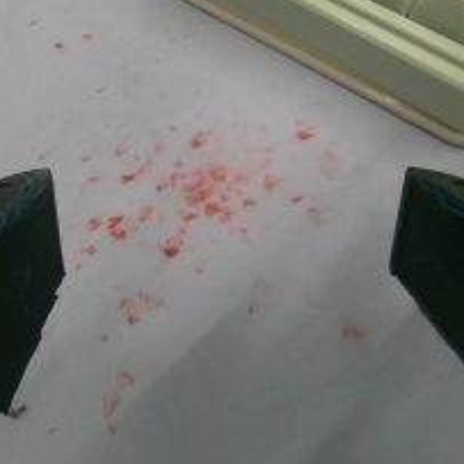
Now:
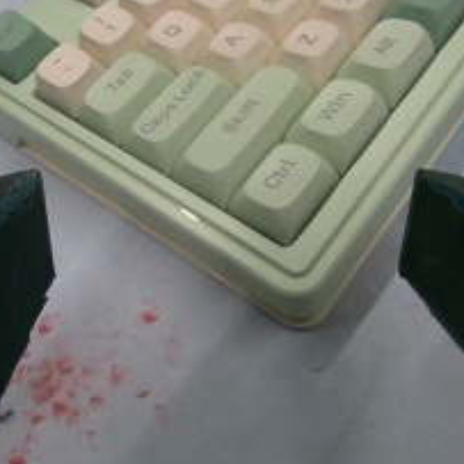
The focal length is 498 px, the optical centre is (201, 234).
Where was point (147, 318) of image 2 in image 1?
[302, 136]
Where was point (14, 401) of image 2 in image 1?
[168, 201]
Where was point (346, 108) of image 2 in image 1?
out of view
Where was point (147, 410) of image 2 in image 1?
[301, 212]
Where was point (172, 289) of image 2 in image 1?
[328, 111]
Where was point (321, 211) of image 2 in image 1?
out of view
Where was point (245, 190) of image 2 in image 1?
out of view
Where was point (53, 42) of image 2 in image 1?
out of view
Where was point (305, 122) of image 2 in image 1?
out of view
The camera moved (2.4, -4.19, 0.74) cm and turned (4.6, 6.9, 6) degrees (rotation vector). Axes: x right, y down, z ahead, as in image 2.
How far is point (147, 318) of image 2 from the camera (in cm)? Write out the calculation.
Same point in image 1: (302, 136)
Lens distortion: small
With the camera's turn undone = (302, 136) rotated by (-4.6, -6.9, -6) degrees = (232, 172)
Parallax in y = 172 - 318 = -146 px
Pixels from centre = 172 - 234 = -62 px
Depth = (focal length * move down - pixels from centre * move ahead) / parallax = (498 * (-4.19) - (-62) * 0.74) / (-146) = (-2086.62 - (-45.88)) / (-146) = -2040.74 / (-146) = 14.0 cm
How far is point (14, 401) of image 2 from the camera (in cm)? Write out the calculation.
Same point in image 1: (168, 201)
Lens distortion: small
With the camera's turn undone = (168, 201) rotated by (-4.6, -6.9, -6) degrees = (106, 248)
Parallax in y = 248 - 401 = -153 px
Pixels from centre = 248 - 234 = 14 px
Depth = (focal length * move down - pixels from centre * move ahead) / parallax = (498 * (-4.19) - 14 * 0.74) / (-153) = (-2086.62 - 10.36) / (-153) = -2096.98 / (-153) = 13.7 cm
